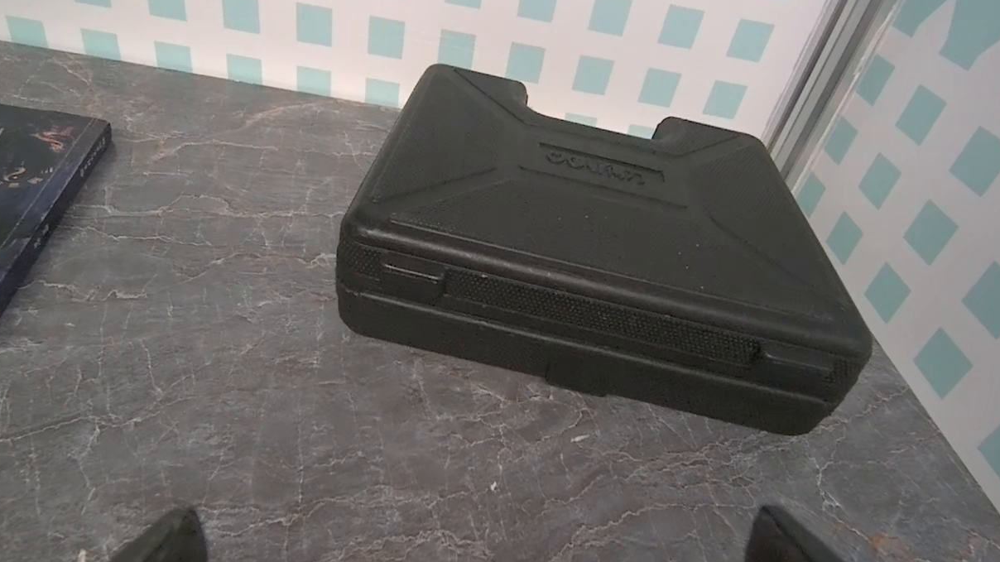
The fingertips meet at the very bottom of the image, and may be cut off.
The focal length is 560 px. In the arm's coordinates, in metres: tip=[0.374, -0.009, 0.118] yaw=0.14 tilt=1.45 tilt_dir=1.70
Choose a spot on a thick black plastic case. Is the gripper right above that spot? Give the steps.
Thick black plastic case: at (600, 261)
Where the gripper would land: below the picture
Gap right in the picture ~ 0.058 m
Gap up in the picture ~ 0.143 m
Picture right, in the arm's axes = (cos(yaw), sin(yaw)) = (cos(0.14), sin(0.14)) = (0.990, 0.140)
Picture up, in the arm's axes = (-sin(yaw), cos(yaw)) = (-0.140, 0.990)
Move = gap right * picture right + gap up * picture up = 0.058 * (0.990, 0.140) + 0.143 * (-0.140, 0.990) = (0.037, 0.150) m
Goal = tip + move = (0.374, -0.009) + (0.037, 0.150) = (0.411, 0.141) m
Length of the move = sqrt(0.037**2 + 0.150**2) = 0.154 m
Lined up (within 0.02 m)? 0.154 >= 0.02, so no
